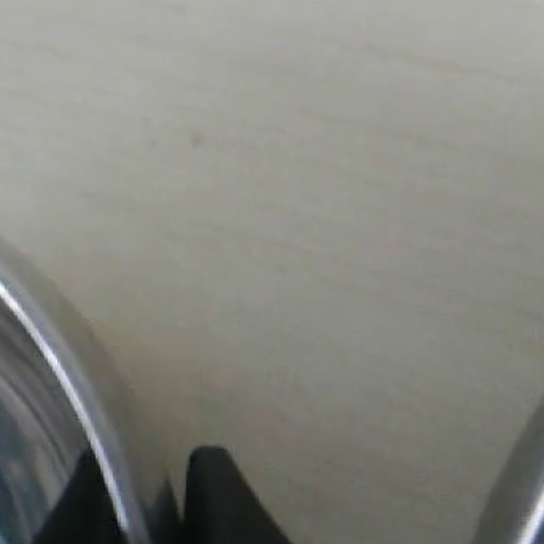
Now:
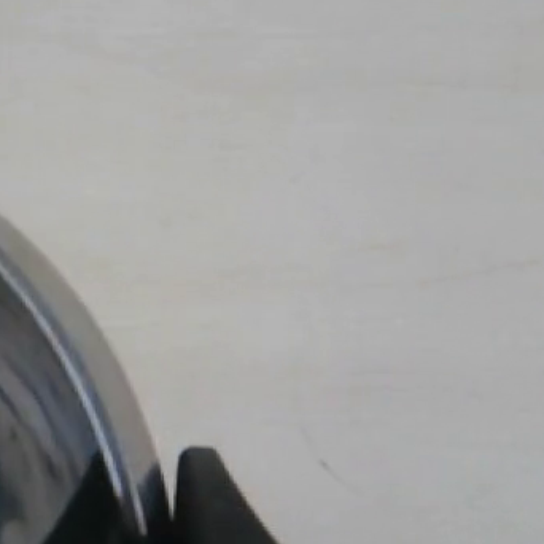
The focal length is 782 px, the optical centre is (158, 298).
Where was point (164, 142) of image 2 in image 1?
out of view
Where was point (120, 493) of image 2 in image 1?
on the gripper
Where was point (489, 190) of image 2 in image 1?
out of view
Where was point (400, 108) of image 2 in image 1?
out of view
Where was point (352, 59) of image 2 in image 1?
out of view
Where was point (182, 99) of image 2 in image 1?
out of view
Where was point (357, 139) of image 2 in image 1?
out of view
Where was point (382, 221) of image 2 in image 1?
out of view
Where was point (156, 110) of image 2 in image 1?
out of view
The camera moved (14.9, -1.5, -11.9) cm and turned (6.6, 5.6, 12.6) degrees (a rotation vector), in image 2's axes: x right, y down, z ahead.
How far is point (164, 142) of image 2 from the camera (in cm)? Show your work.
Match in image 1: out of view, so can't triangulate
Estimated depth ≈ 23.3 cm
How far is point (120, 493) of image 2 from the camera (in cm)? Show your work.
Match in image 1: it moves with the camera, so can't triangulate
Estimated depth ≈ 9.9 cm
